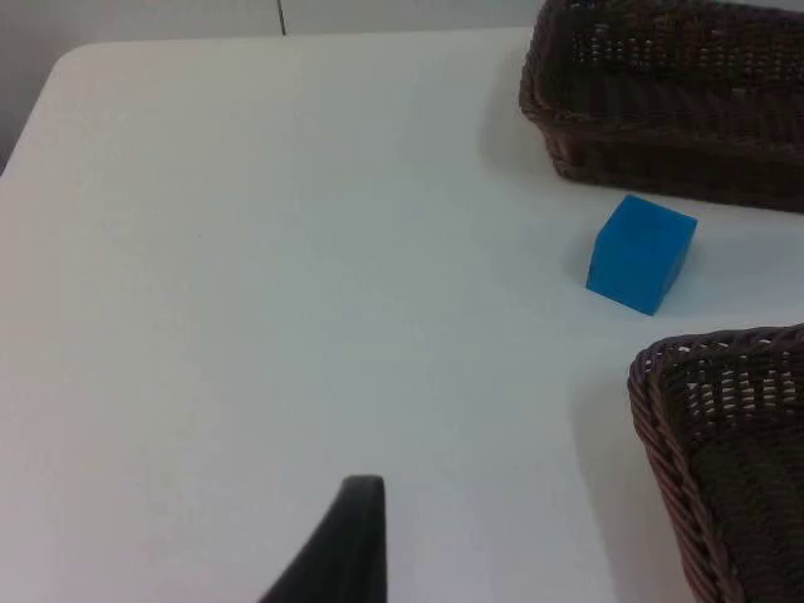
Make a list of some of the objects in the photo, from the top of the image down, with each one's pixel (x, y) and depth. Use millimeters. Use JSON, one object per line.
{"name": "brown wicker basket", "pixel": [704, 99], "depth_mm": 644}
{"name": "blue cube", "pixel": [641, 250], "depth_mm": 485}
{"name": "brown wicker basket", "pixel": [719, 417], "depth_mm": 440}

